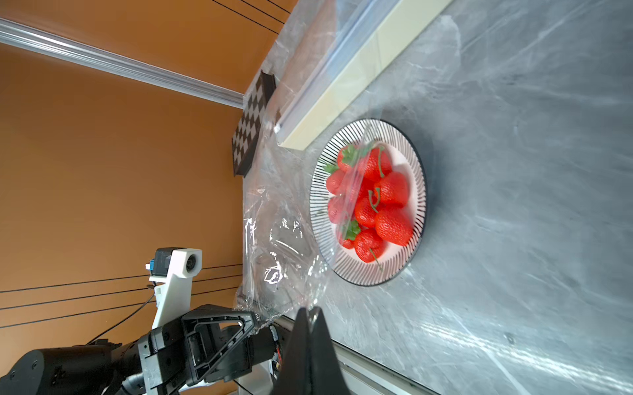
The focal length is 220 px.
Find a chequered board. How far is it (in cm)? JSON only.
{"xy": [247, 132], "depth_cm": 70.4}
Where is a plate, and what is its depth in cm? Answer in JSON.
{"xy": [357, 272], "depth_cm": 29.7}
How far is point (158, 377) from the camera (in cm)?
22.0
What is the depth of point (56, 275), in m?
0.57
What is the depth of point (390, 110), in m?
0.30
